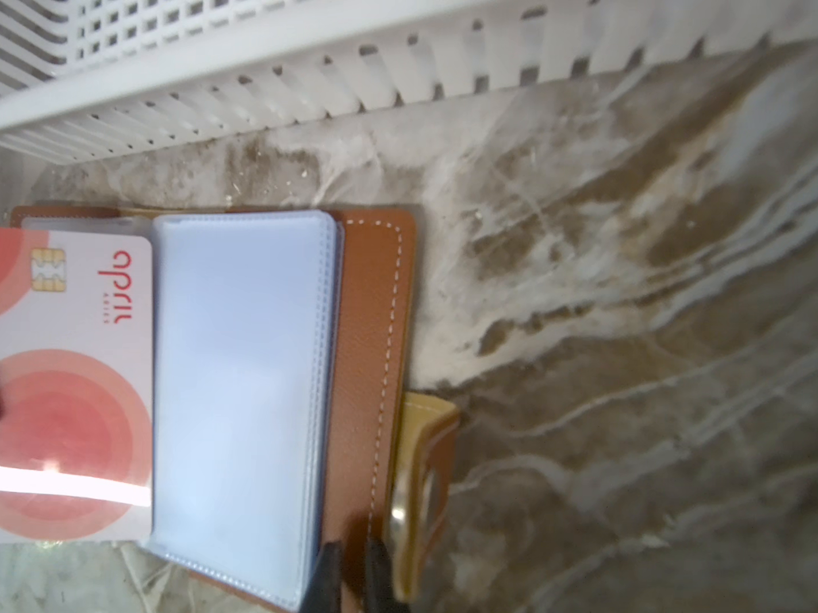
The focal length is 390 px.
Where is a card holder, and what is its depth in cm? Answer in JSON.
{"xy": [244, 271], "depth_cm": 10.4}
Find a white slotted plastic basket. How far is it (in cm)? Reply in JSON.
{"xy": [83, 80], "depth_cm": 8.2}
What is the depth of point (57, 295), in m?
0.112
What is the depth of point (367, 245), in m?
0.094
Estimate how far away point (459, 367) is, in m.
0.093
